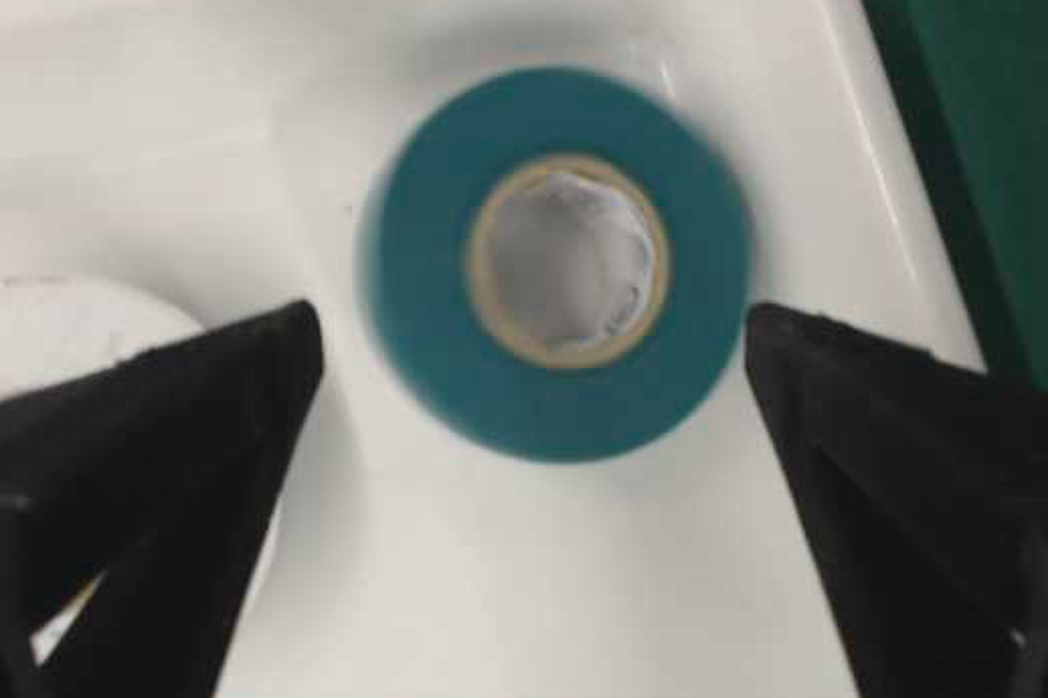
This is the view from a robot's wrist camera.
How much jaw opening does the teal tape roll require (centimetres)? Reply in plain English.

Width-wise, the teal tape roll comes in at 7.0 cm.

depth from camera for the teal tape roll
(in centimetres) Reply in plain English.

From the viewpoint of this photo, the teal tape roll is 25.7 cm away.

